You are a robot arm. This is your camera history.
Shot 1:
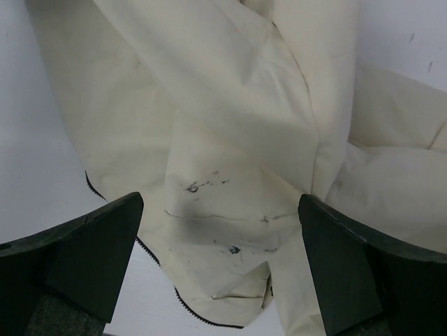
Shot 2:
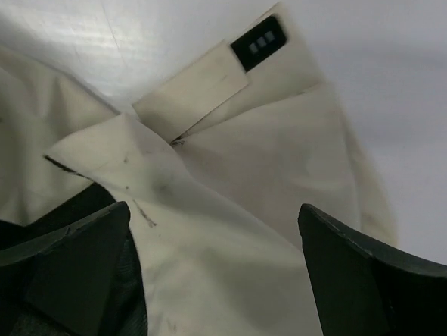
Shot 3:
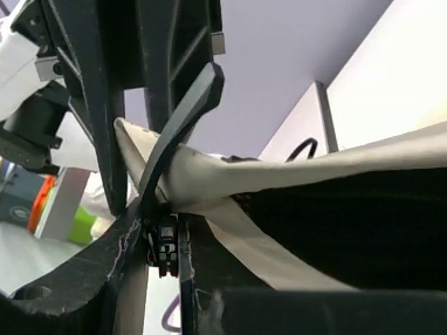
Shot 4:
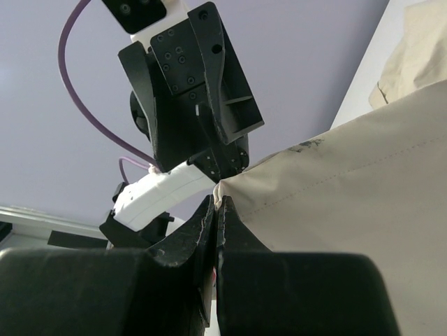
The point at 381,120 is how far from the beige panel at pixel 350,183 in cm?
4.8 cm
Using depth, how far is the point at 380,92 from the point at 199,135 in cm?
42.0 cm
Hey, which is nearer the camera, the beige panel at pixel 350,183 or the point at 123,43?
The beige panel at pixel 350,183
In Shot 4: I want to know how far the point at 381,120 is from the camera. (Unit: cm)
18.4 cm
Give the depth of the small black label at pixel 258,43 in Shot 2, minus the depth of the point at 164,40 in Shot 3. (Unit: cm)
4.5 cm
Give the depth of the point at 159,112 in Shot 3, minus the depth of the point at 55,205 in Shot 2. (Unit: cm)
-4.9 cm
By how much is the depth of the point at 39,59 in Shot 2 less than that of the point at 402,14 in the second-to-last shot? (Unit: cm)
41.5 cm
